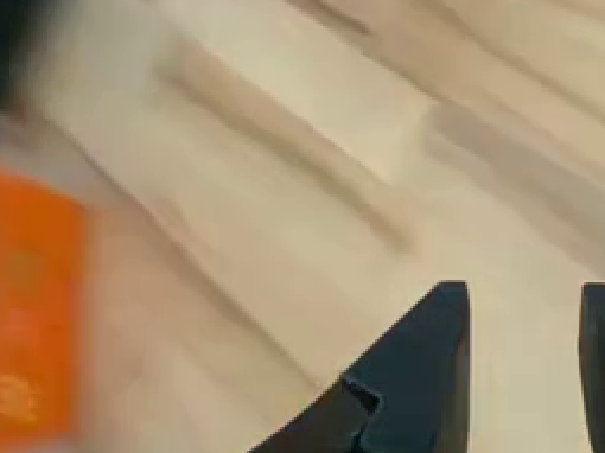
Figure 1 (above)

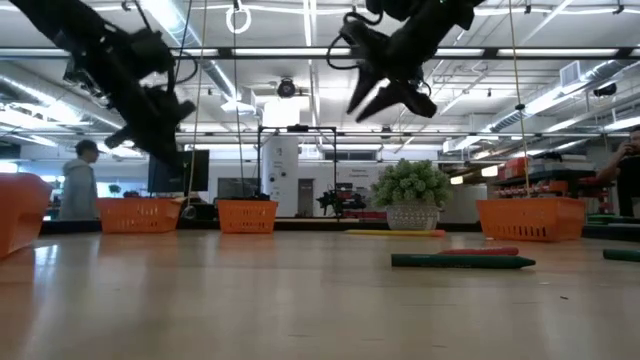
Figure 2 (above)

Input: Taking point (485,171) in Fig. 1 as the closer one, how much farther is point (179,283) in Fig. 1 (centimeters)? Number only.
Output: 11.4
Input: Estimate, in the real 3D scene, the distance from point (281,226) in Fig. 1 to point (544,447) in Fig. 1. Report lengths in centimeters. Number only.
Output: 16.1
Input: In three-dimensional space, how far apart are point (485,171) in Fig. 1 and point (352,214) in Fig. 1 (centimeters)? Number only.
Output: 6.9
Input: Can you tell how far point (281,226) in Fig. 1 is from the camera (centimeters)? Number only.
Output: 37.7
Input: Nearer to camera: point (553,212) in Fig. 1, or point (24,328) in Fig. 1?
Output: point (553,212) in Fig. 1
